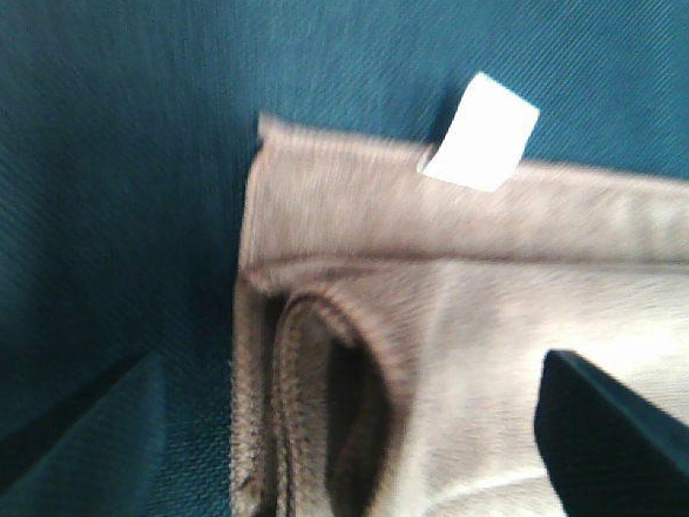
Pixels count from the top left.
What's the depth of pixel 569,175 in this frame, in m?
0.204 m

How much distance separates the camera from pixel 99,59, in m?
0.136 m

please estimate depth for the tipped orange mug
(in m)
not in view

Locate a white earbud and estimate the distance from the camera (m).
no white earbud visible

